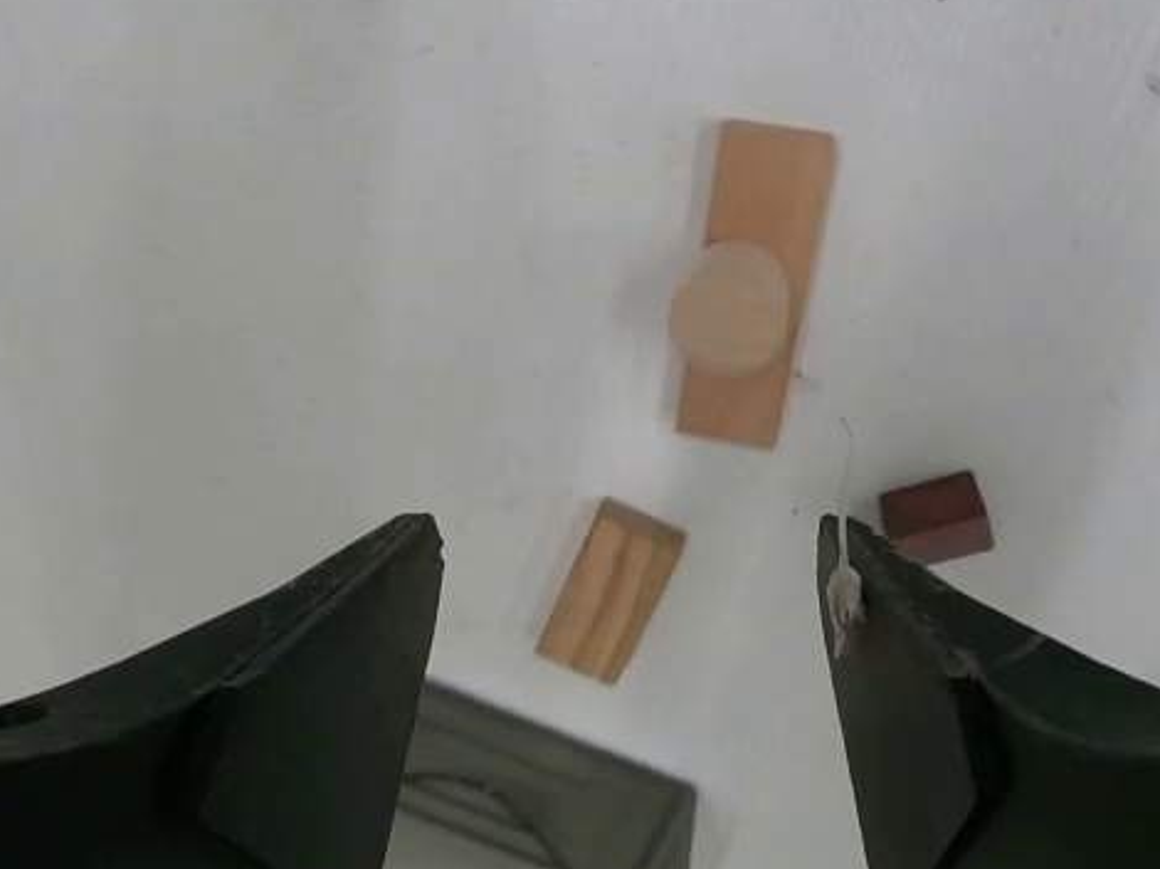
How wide is one of the blocks, for grasping purposes (mm)?
30
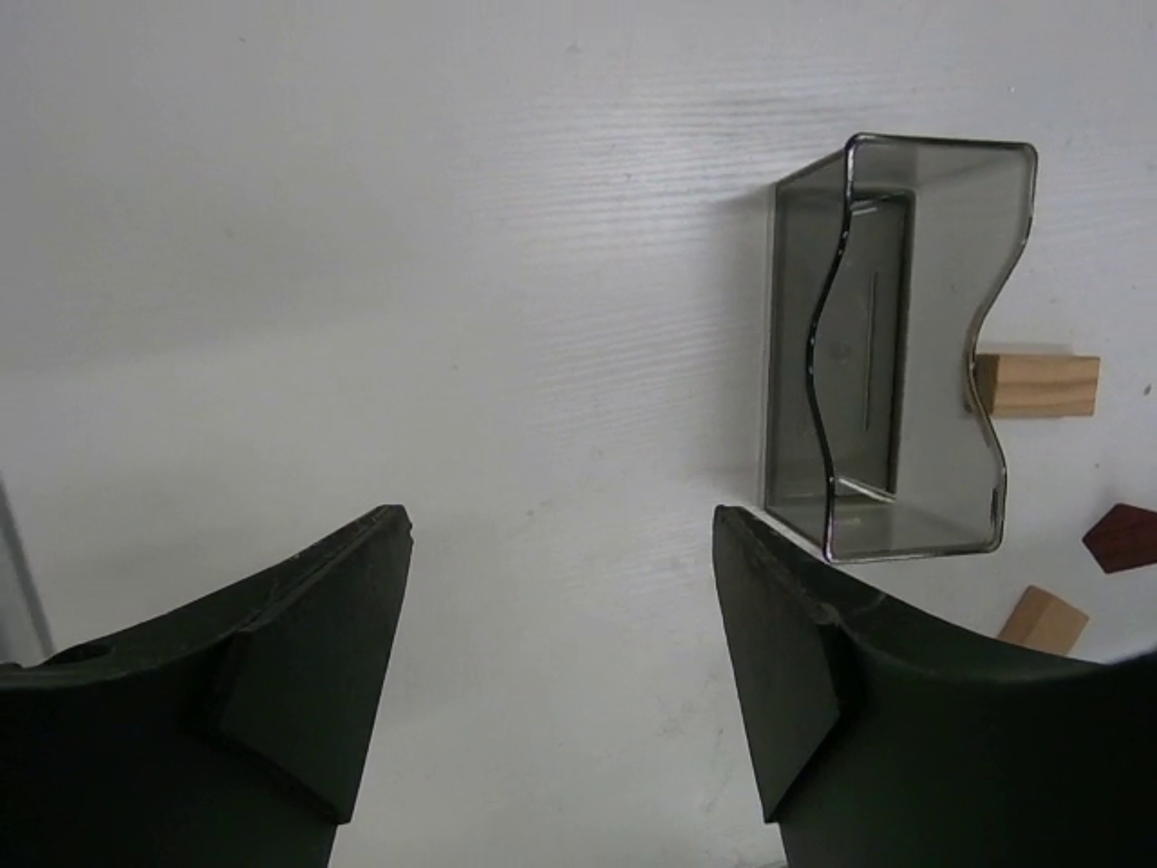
How wide is the tan block, for grasping purposes (mm)?
31
